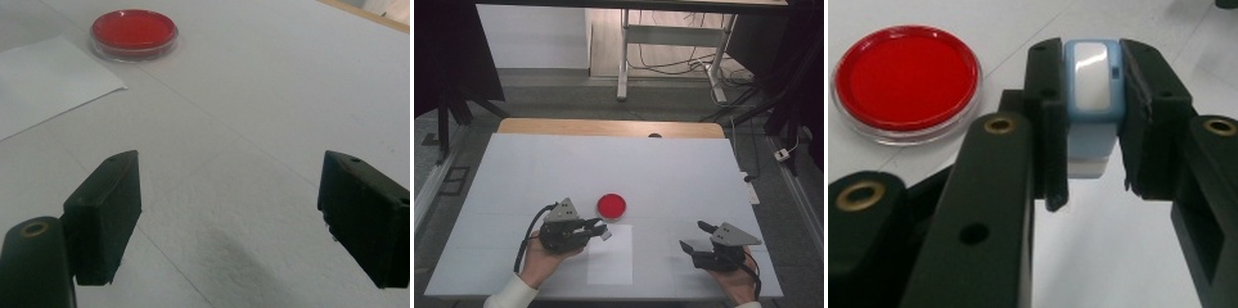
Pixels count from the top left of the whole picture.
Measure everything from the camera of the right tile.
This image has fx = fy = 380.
| grip width for the round red dish located at (906, 83) | 7 centimeters |
| farther target (the small pale-blue block located at (1094, 102), the round red dish located at (906, 83)) | The round red dish |
